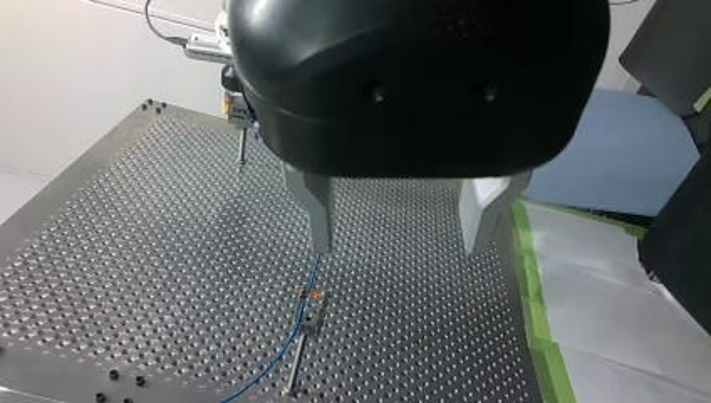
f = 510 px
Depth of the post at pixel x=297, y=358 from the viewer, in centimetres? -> Approximately 58.5 centimetres.
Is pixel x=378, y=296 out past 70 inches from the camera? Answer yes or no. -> No.
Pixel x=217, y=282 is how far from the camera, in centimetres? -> Approximately 72.9 centimetres.
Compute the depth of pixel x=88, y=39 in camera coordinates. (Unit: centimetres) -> Approximately 151.6 centimetres.
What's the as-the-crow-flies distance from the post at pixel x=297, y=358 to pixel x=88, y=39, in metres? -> Approximately 1.373 metres.
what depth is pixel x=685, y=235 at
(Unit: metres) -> Approximately 1.004 metres.
